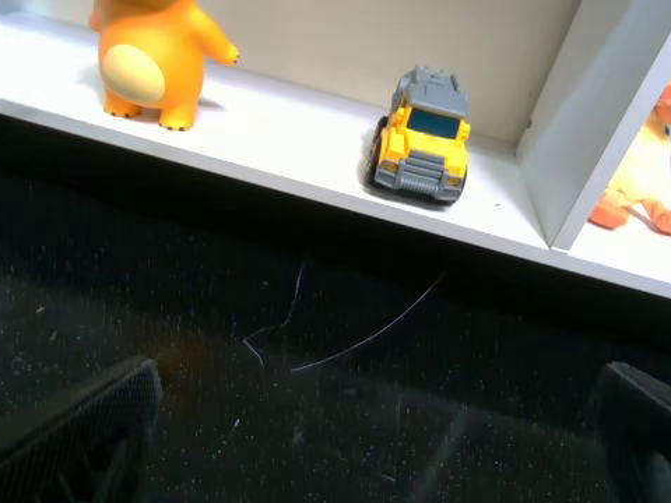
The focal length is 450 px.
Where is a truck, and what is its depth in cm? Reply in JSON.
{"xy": [424, 133], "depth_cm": 28.2}
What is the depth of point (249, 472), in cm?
22.9
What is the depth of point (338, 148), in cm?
35.4
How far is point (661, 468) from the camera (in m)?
0.076
